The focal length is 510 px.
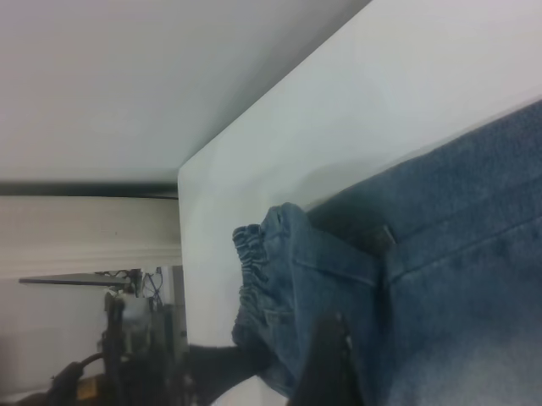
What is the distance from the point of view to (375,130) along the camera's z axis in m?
0.356

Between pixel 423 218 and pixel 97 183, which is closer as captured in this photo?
pixel 423 218

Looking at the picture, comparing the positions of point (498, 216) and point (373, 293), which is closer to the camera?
point (498, 216)

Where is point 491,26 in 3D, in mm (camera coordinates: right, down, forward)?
(112, -91, 259)

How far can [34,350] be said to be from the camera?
2142 millimetres

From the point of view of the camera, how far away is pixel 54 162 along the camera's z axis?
80.3 centimetres

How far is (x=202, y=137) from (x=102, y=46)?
0.943 ft

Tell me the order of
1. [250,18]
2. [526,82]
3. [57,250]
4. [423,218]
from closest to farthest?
[526,82]
[423,218]
[250,18]
[57,250]

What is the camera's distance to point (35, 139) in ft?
2.289

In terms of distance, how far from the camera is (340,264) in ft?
1.002

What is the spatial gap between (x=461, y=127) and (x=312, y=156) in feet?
0.584

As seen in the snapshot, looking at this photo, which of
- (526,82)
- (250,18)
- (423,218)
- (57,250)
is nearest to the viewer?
(526,82)

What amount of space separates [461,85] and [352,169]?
4.65 inches

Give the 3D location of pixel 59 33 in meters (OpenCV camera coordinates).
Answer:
(-0.175, -0.148, 0.441)

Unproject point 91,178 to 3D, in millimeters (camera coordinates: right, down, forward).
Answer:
(-310, -51, 917)

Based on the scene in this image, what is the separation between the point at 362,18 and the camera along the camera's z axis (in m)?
0.371

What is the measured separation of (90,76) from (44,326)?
1919mm

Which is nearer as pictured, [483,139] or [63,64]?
[483,139]

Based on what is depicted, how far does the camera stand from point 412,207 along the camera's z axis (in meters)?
0.302

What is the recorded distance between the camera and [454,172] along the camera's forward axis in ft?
0.898

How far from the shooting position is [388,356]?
1.017ft

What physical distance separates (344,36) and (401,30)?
0.075 metres

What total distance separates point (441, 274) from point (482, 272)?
26 mm
